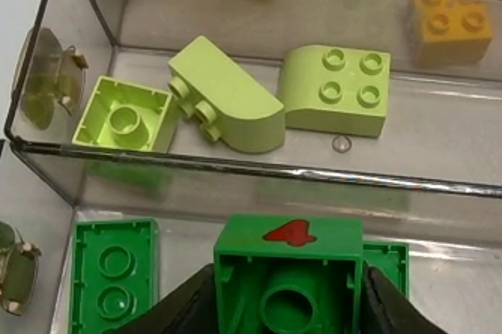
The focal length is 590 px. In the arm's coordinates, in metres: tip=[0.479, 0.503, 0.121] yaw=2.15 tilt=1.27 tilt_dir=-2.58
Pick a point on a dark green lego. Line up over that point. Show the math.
Dark green lego: at (113, 252)
Going straight down, the gripper lands at: (291, 280)
Gap right in the picture ≈ -0.070 m
Gap up in the picture ≈ 0.032 m
Picture right, in the arm's axes = (cos(yaw), sin(yaw)) = (cos(2.15), sin(2.15)) = (-0.547, 0.837)
Picture up, in the arm's axes = (-sin(yaw), cos(yaw)) = (-0.837, -0.547)
Move = gap right × picture right + gap up × picture up = -0.070 × (-0.547, 0.837) + 0.032 × (-0.837, -0.547) = (0.012, -0.076) m
New position = tip + move = (0.479, 0.503) + (0.012, -0.076) = (0.491, 0.427) m
Distance to move = √(0.012² + (-0.076)²) = 0.077 m
Lined up already (within 0.02 m)? 0.077 ≥ 0.02, so no
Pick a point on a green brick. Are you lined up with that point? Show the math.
Green brick: at (334, 89)
Going straight down, the gripper lands at: (291, 280)
Gap right in the picture ≈ 0.016 m
Gap up in the picture ≈ 0.102 m
Picture right, in the arm's axes = (cos(yaw), sin(yaw)) = (cos(2.15), sin(2.15)) = (-0.547, 0.837)
Picture up, in the arm's axes = (-sin(yaw), cos(yaw)) = (-0.837, -0.547)
Move = gap right × picture right + gap up × picture up = 0.016 × (-0.547, 0.837) + 0.102 × (-0.837, -0.547) = (-0.094, -0.042) m
New position = tip + move = (0.479, 0.503) + (-0.094, -0.042) = (0.385, 0.461) m
Distance to move = √((-0.094)² + (-0.042)²) = 0.103 m
Lined up (within 0.02 m)? 0.103 ≥ 0.02, so no
